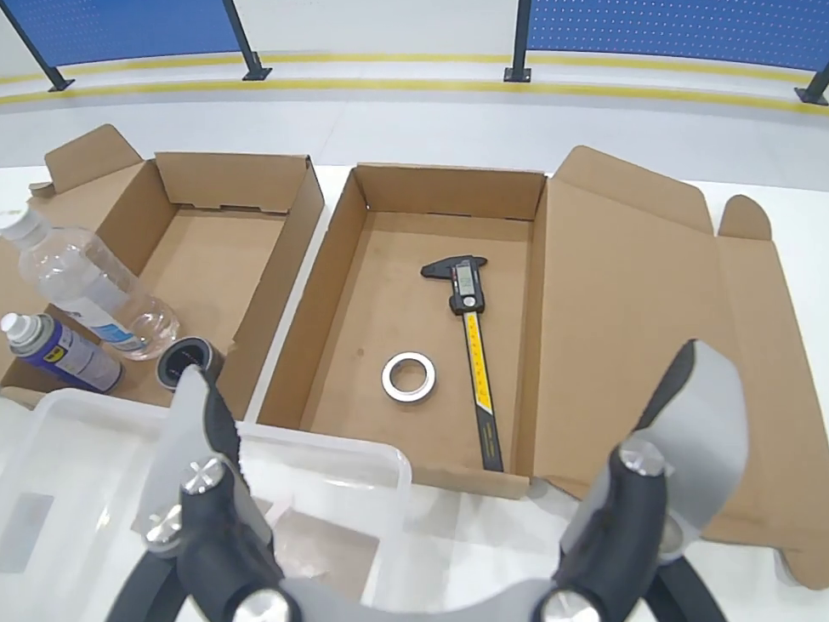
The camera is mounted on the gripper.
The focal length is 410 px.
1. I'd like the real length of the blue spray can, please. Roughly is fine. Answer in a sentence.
The object referred to as the blue spray can is roughly 4 inches long.
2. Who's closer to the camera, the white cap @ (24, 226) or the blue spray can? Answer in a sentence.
When the white cap @ (24, 226) and the blue spray can are compared by distance to the camera, the closer is the white cap.
